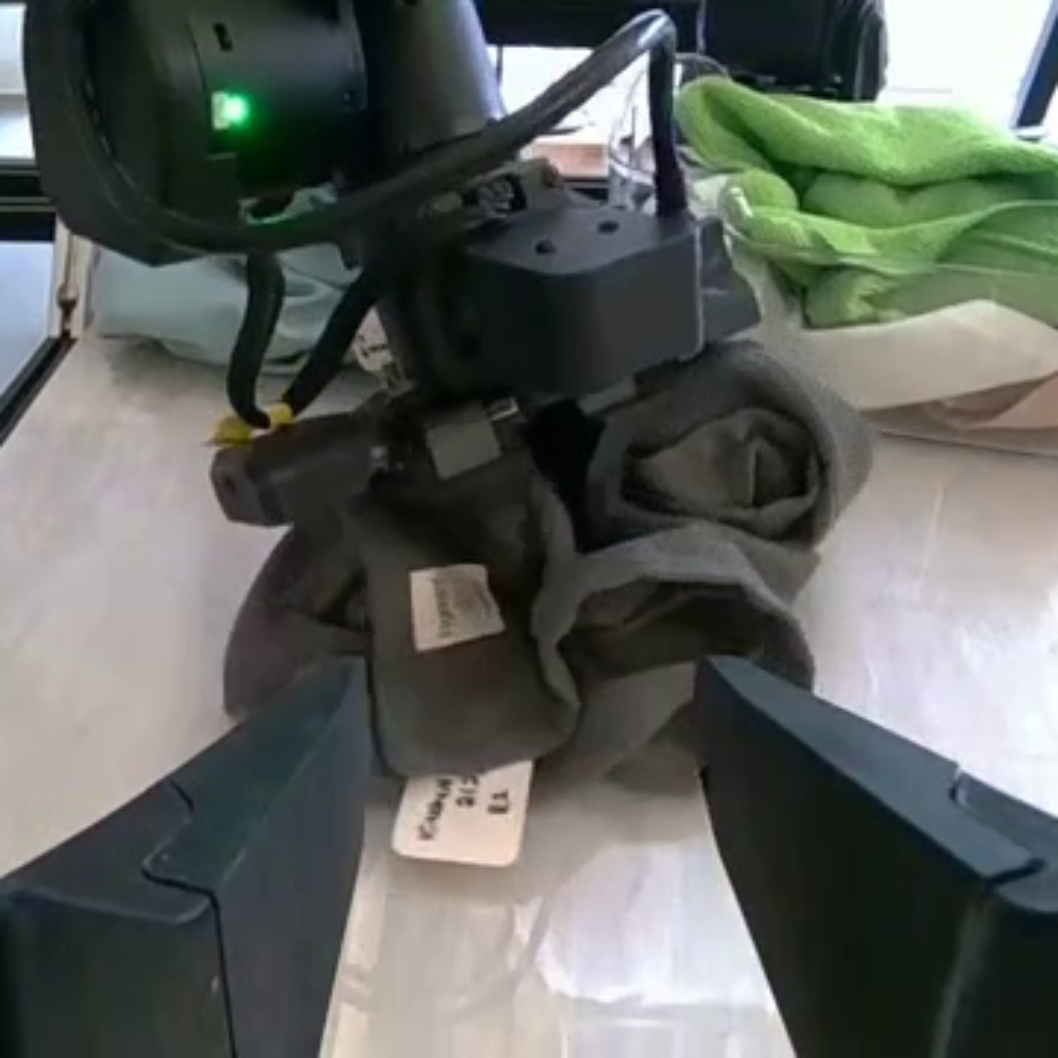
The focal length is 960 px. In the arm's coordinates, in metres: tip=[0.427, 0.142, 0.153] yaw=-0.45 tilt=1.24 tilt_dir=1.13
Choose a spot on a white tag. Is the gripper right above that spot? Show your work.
White tag: at (451, 598)
Going straight down, the gripper lands: below the image
Offset right in the image: about -0.013 m
Offset up in the image: about 0.124 m
Image right, in the arm's axes = (cos(yaw), sin(yaw)) = (cos(-0.45), sin(-0.45)) = (0.900, -0.435)
Image up, in the arm's axes = (-sin(yaw), cos(yaw)) = (0.435, 0.900)
Move = offset right * image right + offset up * image up = -0.013 * (0.900, -0.435) + 0.124 * (0.435, 0.900) = (0.042, 0.117) m
Target = tip + move = (0.427, 0.142) + (0.042, 0.117) = (0.469, 0.259) m
Distance to move = sqrt(0.042^2 + 0.117^2) = 0.124 m
Lined up (within 0.02 m)? 0.124 >= 0.02, so no
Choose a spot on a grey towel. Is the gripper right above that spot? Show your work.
Grey towel: at (733, 456)
Going straight down, the gripper lands: below the image
Offset right in the image: about 0.073 m
Offset up in the image: about 0.167 m
Image right, in the arm's axes = (cos(yaw), sin(yaw)) = (cos(-0.45), sin(-0.45)) = (0.900, -0.435)
Image up, in the arm's axes = (-sin(yaw), cos(yaw)) = (0.435, 0.900)
Move = offset right * image right + offset up * image up = 0.073 * (0.900, -0.435) + 0.167 * (0.435, 0.900) = (0.138, 0.119) m
Target = tip + move = (0.427, 0.142) + (0.138, 0.119) = (0.565, 0.261) m
Distance to move = sqrt(0.138^2 + 0.119^2) = 0.182 m
Lined up (within 0.02 m)? 0.182 >= 0.02, so no
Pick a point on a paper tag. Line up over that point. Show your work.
Paper tag: at (465, 809)
Going straight down, the gripper lands: below the image
Offset right in the image: about -0.009 m
Offset up in the image: about 0.088 m
Image right, in the arm's axes = (cos(yaw), sin(yaw)) = (cos(-0.45), sin(-0.45)) = (0.900, -0.435)
Image up, in the arm's axes = (-sin(yaw), cos(yaw)) = (0.435, 0.900)
Move = offset right * image right + offset up * image up = -0.009 * (0.900, -0.435) + 0.088 * (0.435, 0.900) = (0.030, 0.083) m
Target = tip + move = (0.427, 0.142) + (0.030, 0.083) = (0.457, 0.225) m
Distance to move = sqrt(0.030^2 + 0.083^2) = 0.088 m
Lined up before moving (within 0.02 m)? 0.088 >= 0.02, so no
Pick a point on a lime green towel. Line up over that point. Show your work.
Lime green towel: at (915, 216)
Going straight down, the gripper lands: below the image
Offset right in the image: about 0.180 m
Offset up in the image: about 0.320 m
Image right, in the arm's axes = (cos(yaw), sin(yaw)) = (cos(-0.45), sin(-0.45)) = (0.900, -0.435)
Image up, in the arm's axes = (-sin(yaw), cos(yaw)) = (0.435, 0.900)
Move = offset right * image right + offset up * image up = 0.180 * (0.900, -0.435) + 0.320 * (0.435, 0.900) = (0.301, 0.210) m
Target = tip + move = (0.427, 0.142) + (0.301, 0.210) = (0.728, 0.352) m
Distance to move = sqrt(0.301^2 + 0.210^2) = 0.367 m
Lined up before moving (within 0.02 m)? 0.367 >= 0.02, so no
